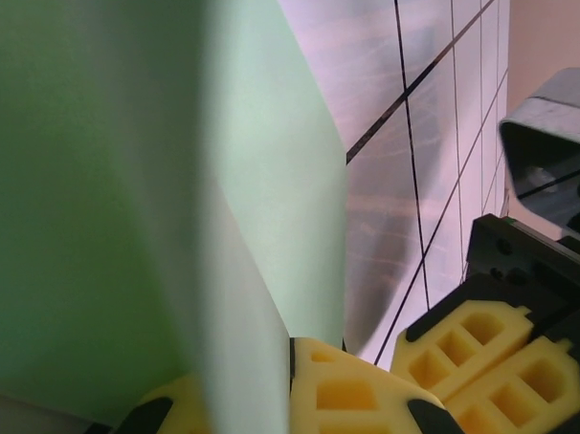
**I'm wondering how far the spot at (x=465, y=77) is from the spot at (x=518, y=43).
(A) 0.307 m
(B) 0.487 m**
(A) 0.307 m

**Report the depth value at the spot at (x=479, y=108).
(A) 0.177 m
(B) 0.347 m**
(B) 0.347 m

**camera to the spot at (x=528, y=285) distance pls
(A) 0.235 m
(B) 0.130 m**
(B) 0.130 m

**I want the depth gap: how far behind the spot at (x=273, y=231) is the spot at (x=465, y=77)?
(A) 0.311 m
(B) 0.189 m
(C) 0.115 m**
(B) 0.189 m

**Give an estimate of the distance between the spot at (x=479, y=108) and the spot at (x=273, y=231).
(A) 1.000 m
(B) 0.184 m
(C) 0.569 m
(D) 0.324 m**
(D) 0.324 m

